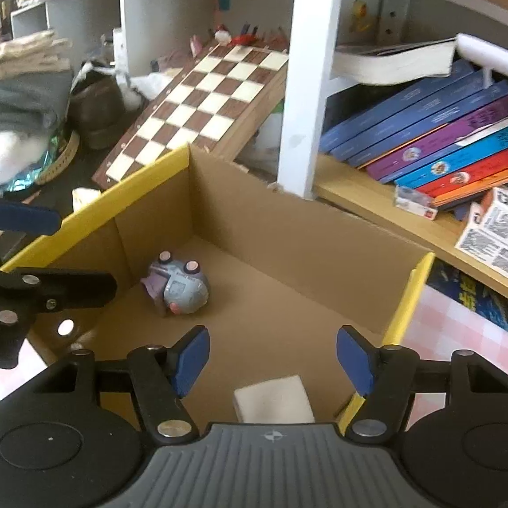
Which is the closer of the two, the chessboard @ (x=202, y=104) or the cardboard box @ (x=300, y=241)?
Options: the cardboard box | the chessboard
the cardboard box
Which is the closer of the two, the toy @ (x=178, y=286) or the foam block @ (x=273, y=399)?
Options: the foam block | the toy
the foam block
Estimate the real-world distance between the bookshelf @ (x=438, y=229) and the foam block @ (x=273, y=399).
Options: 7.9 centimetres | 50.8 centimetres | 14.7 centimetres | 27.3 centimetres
27.3 centimetres
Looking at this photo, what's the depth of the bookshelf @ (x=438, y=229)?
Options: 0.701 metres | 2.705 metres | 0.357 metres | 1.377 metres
0.357 metres
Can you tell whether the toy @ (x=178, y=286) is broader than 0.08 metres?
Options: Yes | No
No
